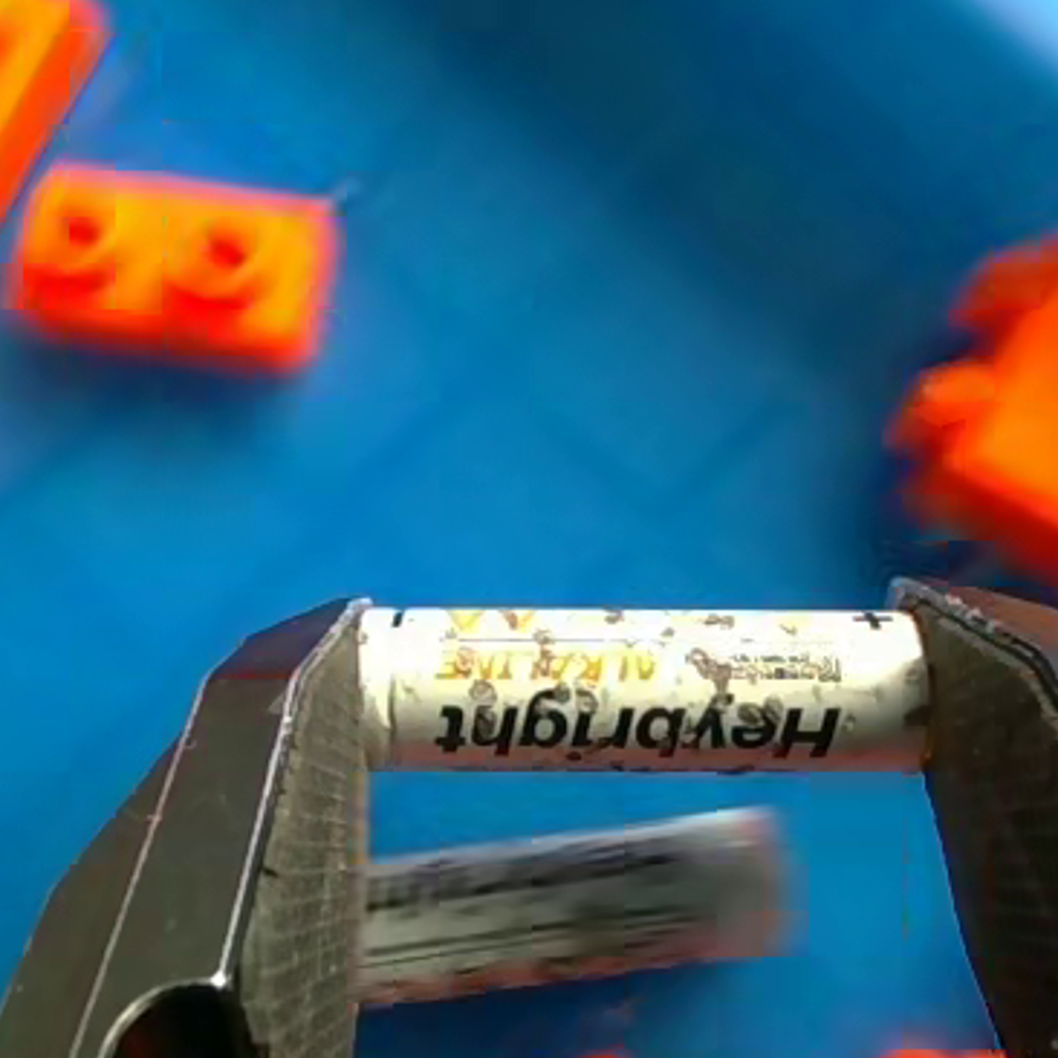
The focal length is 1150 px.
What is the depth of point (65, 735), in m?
0.124
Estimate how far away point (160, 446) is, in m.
0.130
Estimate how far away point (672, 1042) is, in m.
0.117
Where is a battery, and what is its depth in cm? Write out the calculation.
Location: (643, 686)
Edge pixels: (642, 612), (643, 771)
Size in pixels = sqrt((643 - 642)^2 + (771 - 612)^2) = 159 px
Real size ≈ 1.4 cm
Distance = focal length * real size / size in pixels = 1150 * 1.4 / 159 = 10.1 cm
